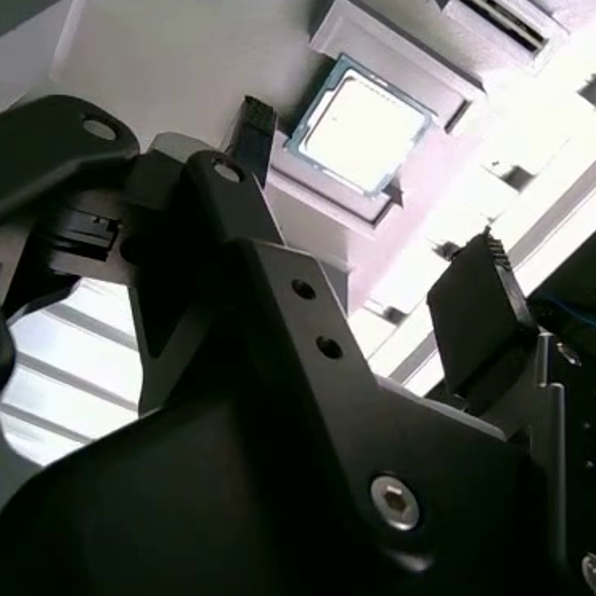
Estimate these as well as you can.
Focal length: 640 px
How far back from the lens is the cpu? Tell me briefly. Answer: I'd say 21.1 centimetres.
Before I do anything, I need to know how wide the cpu is. Tell me briefly. Answer: It measures about 3.7 centimetres.
